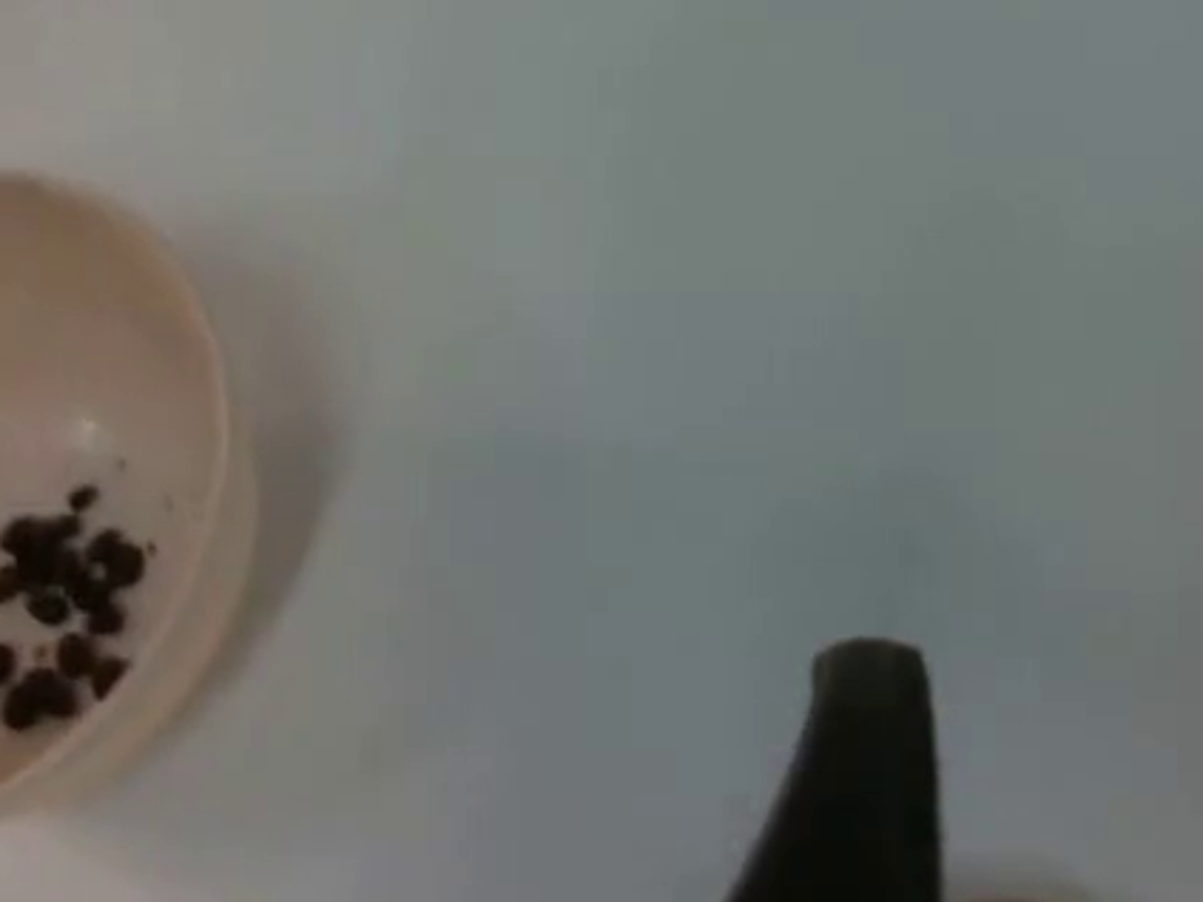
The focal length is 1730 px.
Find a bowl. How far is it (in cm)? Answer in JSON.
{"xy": [1, 391], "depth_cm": 43.6}
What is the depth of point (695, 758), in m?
0.390
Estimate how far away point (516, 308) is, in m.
0.444
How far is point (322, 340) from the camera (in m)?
0.446
